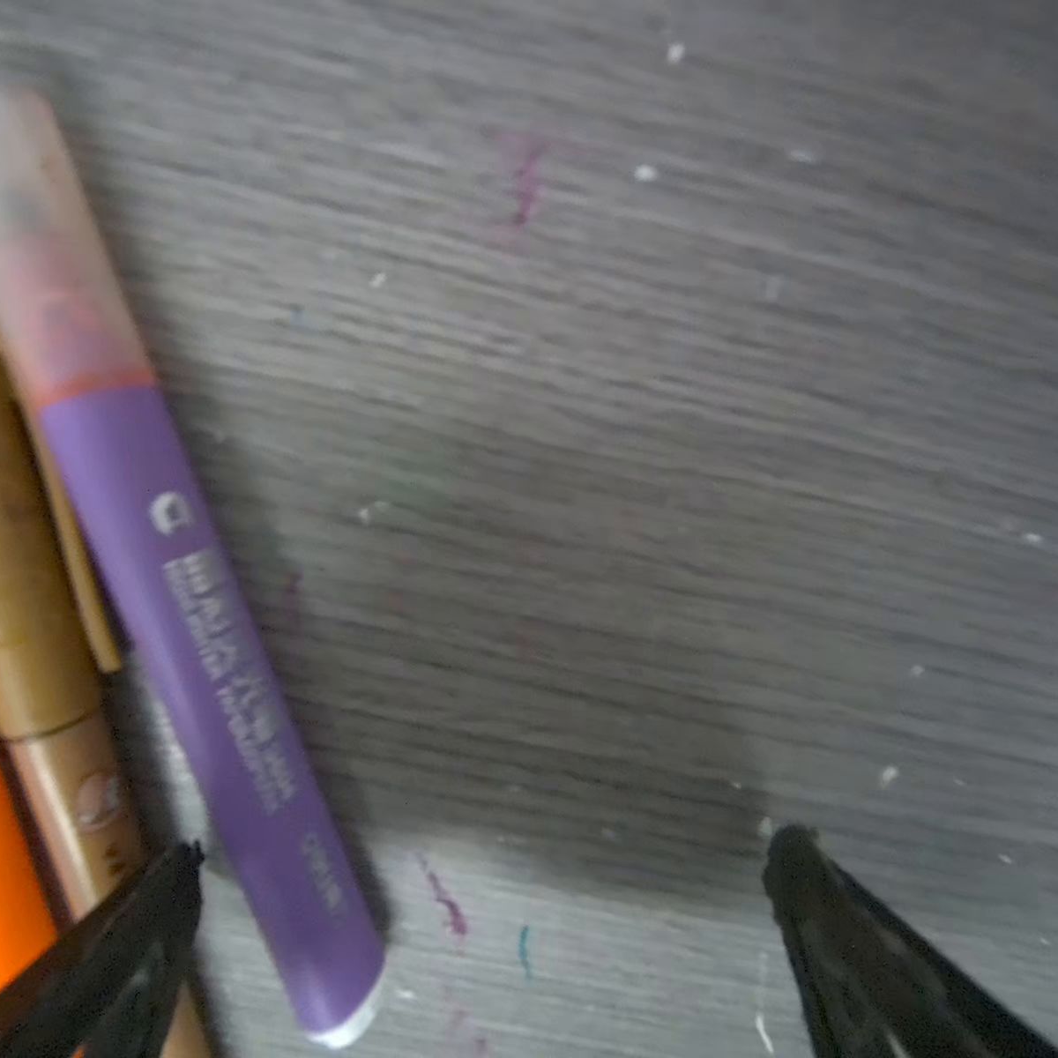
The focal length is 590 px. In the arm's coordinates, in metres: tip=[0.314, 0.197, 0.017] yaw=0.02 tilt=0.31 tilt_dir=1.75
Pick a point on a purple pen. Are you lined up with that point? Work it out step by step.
Purple pen: pixel (206, 642)
Spot straight below the gripper: (490, 843)
Error right in the image ≈ -0.040 m
Error up in the image ≈ 0.037 m
Image right, in the arm's axes = (cos(yaw), sin(yaw)) = (cos(0.02), sin(0.02)) = (1.000, 0.020)
Image up, in the arm's axes = (-sin(yaw), cos(yaw)) = (-0.020, 1.000)
Move = error right × image right + error up × image up = -0.040 × (1.000, 0.020) + 0.037 × (-0.020, 1.000) = (-0.041, 0.036) m
Target = tip + move = (0.314, 0.197) + (-0.041, 0.036) = (0.273, 0.233) m
Length of the move = √((-0.041)² + 0.036²) = 0.055 m
Lined up (within 0.02 m)? 0.055 ≥ 0.02, so no
